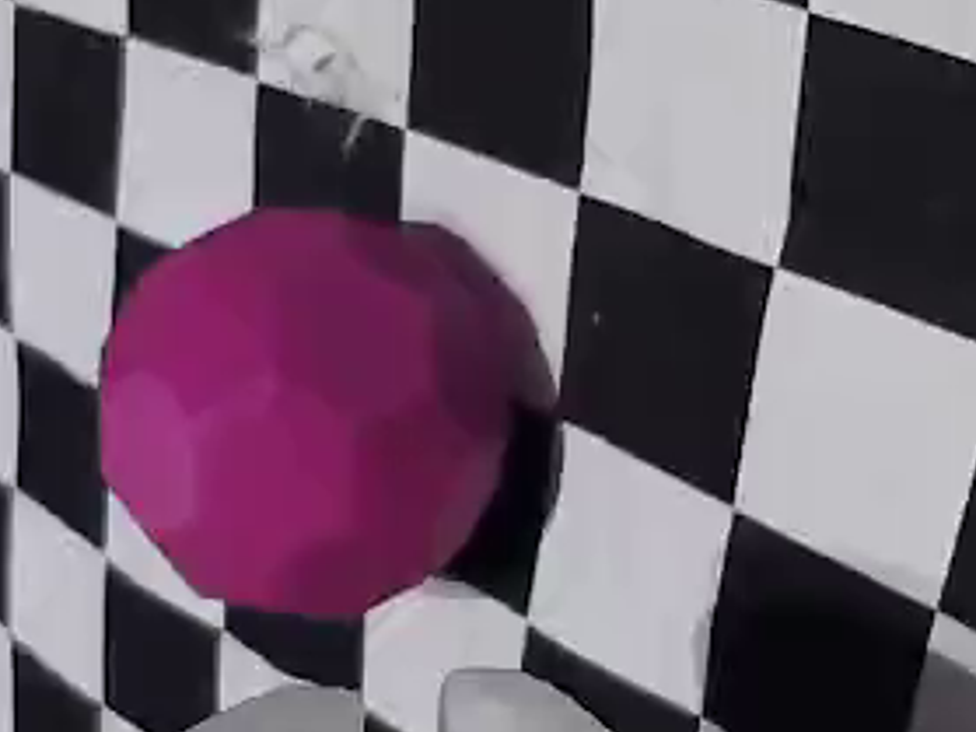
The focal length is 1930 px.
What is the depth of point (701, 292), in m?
0.147
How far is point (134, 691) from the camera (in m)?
0.222
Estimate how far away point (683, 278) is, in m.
0.148
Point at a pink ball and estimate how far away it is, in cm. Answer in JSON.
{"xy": [309, 366], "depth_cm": 14.5}
